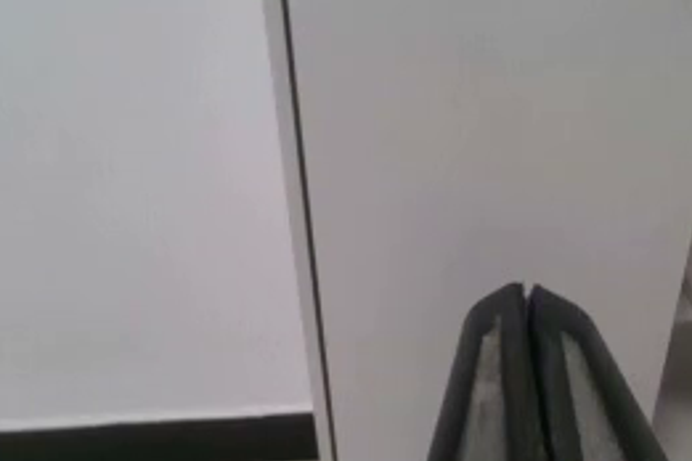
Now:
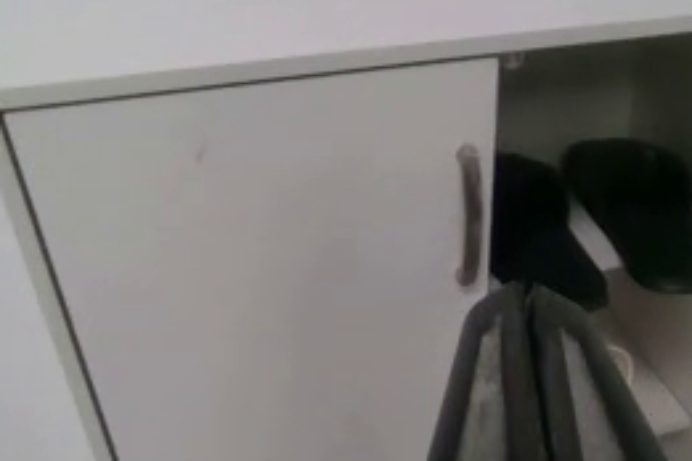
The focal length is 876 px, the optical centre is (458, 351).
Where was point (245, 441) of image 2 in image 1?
[456, 161]
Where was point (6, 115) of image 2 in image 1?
out of view
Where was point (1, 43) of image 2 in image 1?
out of view
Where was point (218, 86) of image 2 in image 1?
out of view
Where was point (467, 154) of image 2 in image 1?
out of view
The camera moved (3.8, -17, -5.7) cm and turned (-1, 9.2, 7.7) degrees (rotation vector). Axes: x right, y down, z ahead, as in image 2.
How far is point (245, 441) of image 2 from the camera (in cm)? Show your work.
Match in image 1: (456, 161)
Lens distortion: small
Without the rotation = (456, 161) rotated by (1, -9.2, -7.7) degrees = (287, 153)
Shift in y = 153 - 441 = -288 px
Pixels from centre = 153 - 351 = -198 px
Depth = (focal length × move down - pixels from centre × move ahead) / shift = (876 × (-17) - (-198) × (-5.7)) / (-288) = (-14892 - 1128.6) / (-288) = -16020.6 / (-288) = 55.6 cm
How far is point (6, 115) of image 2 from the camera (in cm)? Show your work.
Match in image 1: out of view, so can't triangulate
Depth ≈ 38.5 cm
